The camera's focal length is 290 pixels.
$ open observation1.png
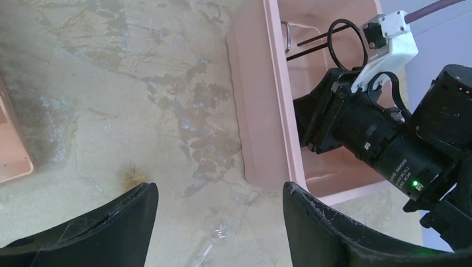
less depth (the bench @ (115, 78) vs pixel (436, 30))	the bench @ (115, 78)
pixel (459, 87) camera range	21 cm
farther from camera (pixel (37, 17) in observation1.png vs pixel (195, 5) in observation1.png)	pixel (195, 5) in observation1.png
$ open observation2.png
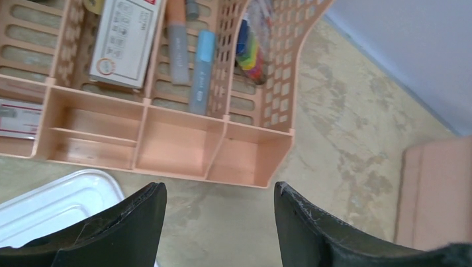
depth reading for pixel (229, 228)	37 cm
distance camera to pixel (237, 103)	40 cm
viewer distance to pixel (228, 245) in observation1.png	40 cm
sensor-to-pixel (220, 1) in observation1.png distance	46 cm
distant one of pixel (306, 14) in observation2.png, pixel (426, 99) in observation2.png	pixel (426, 99) in observation2.png
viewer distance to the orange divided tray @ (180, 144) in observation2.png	33 cm
